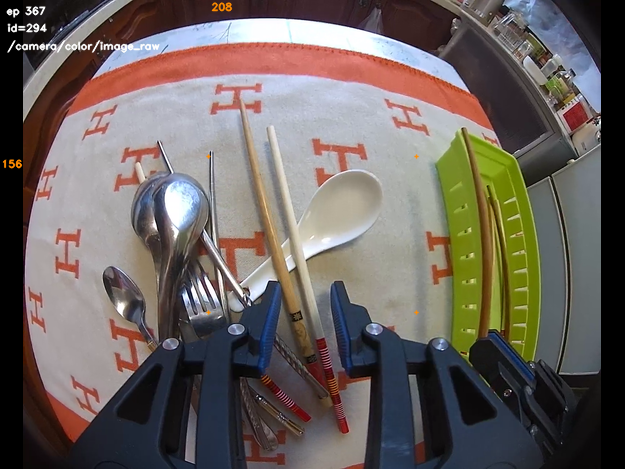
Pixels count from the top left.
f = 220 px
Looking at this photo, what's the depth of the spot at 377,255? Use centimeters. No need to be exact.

Roughly 15 cm.

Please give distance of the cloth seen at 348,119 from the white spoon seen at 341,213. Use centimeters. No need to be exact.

Just about 10 cm.

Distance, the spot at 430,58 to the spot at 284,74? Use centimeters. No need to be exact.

Roughly 31 cm.

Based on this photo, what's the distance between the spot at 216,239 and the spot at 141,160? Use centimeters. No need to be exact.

Close to 11 cm.

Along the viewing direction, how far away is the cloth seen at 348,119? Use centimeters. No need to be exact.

Close to 18 cm.

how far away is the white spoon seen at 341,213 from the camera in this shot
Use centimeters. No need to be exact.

14 cm.

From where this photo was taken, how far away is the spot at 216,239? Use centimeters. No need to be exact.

Approximately 14 cm.

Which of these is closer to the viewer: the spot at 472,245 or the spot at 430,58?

The spot at 472,245, I think.

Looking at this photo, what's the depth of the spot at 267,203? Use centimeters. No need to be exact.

Approximately 15 cm.

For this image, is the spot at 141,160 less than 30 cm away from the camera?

Yes.

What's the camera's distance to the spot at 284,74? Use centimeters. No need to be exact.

Somewhere near 19 cm.

